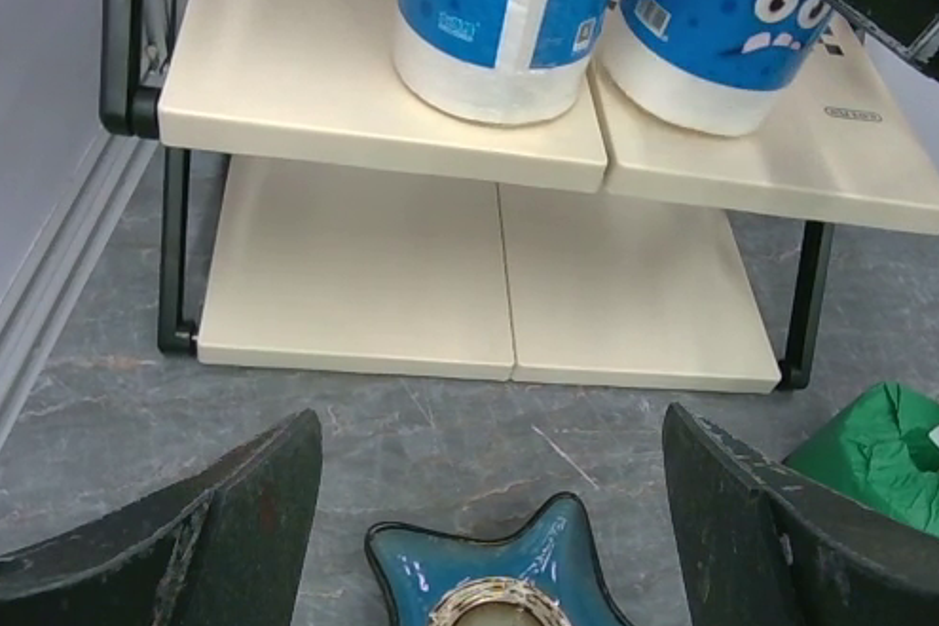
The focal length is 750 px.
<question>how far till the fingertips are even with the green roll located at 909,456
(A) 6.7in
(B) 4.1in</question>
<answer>A</answer>
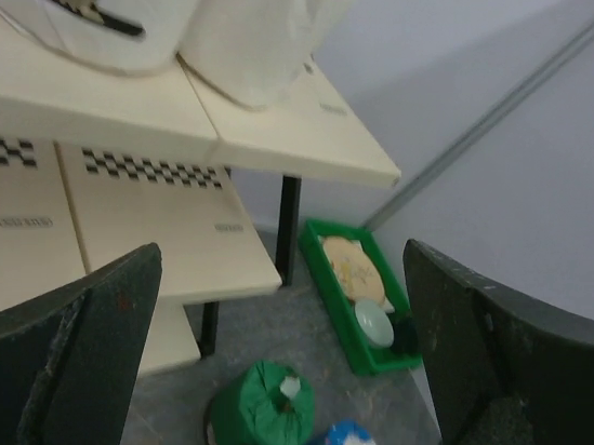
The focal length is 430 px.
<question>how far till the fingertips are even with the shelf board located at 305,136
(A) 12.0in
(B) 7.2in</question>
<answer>B</answer>
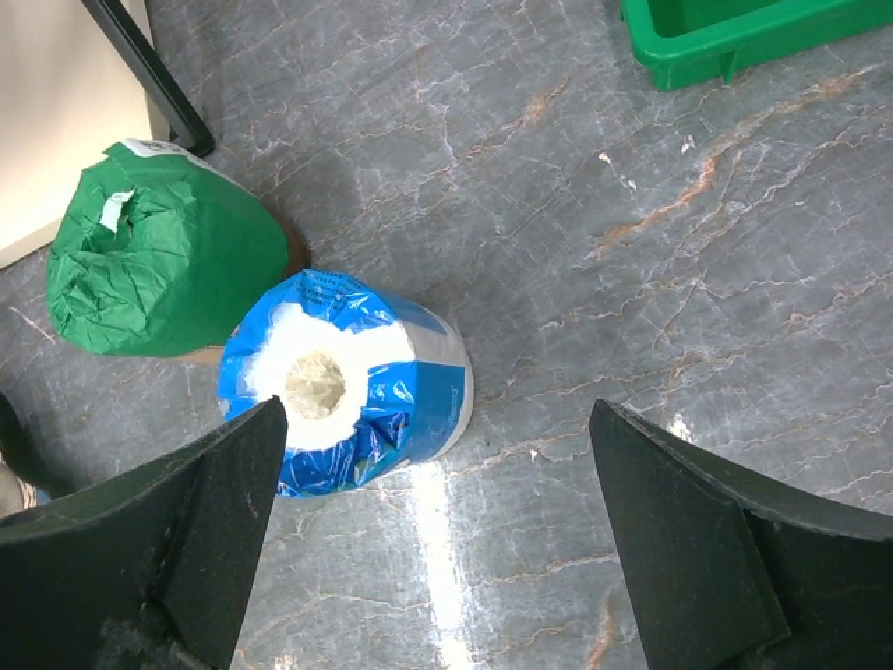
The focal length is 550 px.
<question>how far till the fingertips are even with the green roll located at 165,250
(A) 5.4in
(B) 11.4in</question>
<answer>A</answer>
